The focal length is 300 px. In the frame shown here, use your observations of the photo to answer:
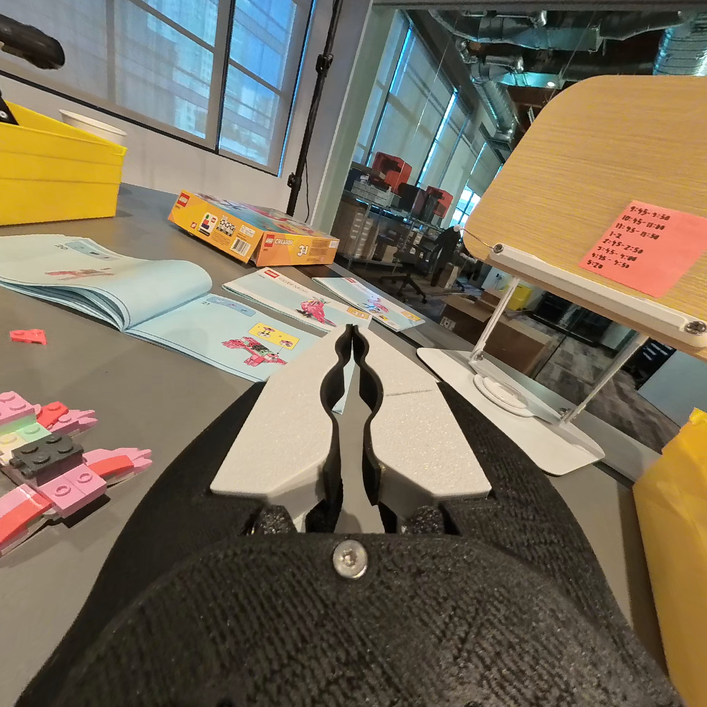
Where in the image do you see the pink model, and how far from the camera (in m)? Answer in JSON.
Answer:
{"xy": [57, 463], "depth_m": 0.126}

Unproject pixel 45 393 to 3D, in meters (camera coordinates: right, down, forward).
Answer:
(-0.184, 0.024, 0.178)

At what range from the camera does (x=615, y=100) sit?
1.078 ft

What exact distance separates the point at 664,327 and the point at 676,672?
9.60 inches

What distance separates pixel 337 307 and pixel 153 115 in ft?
9.954

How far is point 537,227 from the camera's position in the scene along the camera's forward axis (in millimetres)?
354

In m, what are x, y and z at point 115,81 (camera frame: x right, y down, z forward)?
(-1.694, -1.938, 2.111)

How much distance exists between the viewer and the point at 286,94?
9.795ft

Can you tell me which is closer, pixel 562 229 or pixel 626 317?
pixel 626 317

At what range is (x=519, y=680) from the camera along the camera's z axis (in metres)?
0.038

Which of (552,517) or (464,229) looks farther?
(464,229)

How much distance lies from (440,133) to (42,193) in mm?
5972

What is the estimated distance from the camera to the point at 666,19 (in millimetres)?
2248

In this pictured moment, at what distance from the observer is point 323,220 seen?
3.617 metres

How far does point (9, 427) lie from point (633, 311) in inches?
17.45

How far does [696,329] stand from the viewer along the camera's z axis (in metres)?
0.253

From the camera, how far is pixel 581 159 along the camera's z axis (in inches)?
13.34

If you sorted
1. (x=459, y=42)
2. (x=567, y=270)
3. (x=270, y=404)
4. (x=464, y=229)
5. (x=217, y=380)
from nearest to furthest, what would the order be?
(x=270, y=404) < (x=217, y=380) < (x=567, y=270) < (x=464, y=229) < (x=459, y=42)
